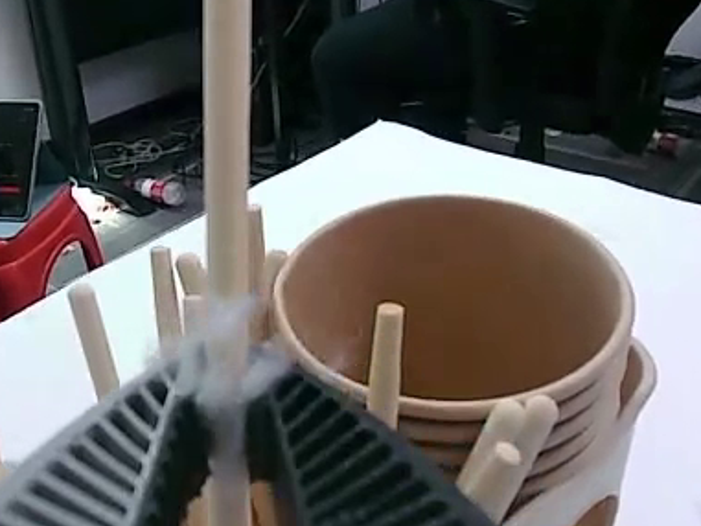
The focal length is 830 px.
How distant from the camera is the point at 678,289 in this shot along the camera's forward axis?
0.507 metres

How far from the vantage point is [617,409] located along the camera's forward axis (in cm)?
19.0

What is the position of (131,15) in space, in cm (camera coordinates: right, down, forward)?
(-67.3, -76.3, 246.8)

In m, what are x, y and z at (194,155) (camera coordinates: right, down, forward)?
(-0.516, -0.355, 2.691)

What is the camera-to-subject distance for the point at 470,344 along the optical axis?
225mm

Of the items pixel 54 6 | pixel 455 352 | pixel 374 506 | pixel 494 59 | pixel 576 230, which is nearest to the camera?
pixel 374 506

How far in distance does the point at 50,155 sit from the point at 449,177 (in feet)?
3.117

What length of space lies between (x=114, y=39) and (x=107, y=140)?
38.2cm

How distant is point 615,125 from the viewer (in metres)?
1.741

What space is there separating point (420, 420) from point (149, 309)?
1.192 ft

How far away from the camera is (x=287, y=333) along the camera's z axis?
17.0 cm

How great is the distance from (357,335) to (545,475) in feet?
0.204

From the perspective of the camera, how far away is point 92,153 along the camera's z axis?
2512mm

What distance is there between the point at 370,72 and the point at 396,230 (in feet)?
5.472

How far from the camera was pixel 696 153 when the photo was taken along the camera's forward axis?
8.422 ft

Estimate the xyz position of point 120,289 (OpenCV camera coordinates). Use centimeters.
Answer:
(-14.6, 1.7, 51.9)

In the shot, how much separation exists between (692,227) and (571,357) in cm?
40.9

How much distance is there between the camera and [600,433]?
184mm

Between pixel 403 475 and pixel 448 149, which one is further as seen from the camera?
pixel 448 149

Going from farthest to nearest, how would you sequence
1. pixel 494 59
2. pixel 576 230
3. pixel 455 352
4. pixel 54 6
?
pixel 54 6, pixel 494 59, pixel 455 352, pixel 576 230

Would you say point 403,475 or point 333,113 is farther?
point 333,113

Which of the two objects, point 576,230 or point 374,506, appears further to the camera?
point 576,230

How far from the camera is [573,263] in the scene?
195 millimetres
